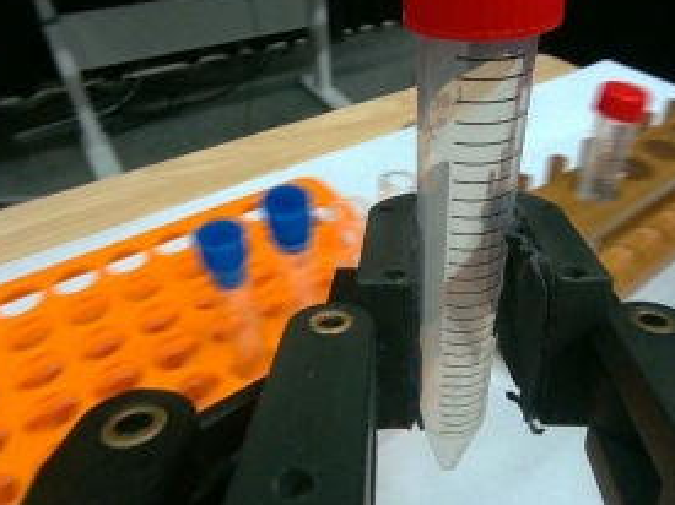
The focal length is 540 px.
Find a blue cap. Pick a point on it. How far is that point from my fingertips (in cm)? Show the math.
Where the fingertips would meet: at (455, 256), depth ≈ 11.4 cm
Blue cap: at (219, 236), depth ≈ 16.8 cm
Ahead = object depth - fingertip depth = 16.8 - 11.4 = 5.4 cm
Right of the fingertips ≈ -7.0 cm
Down from the fingertips ≈ -0.3 cm
Distance = √(ahead² + right² + down²) = √(5.4² + (-7.0)² + (-0.3)²) = 8.8 cm
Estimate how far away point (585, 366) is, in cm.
7.6
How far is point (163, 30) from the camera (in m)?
1.535
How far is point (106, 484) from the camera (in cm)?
5.1
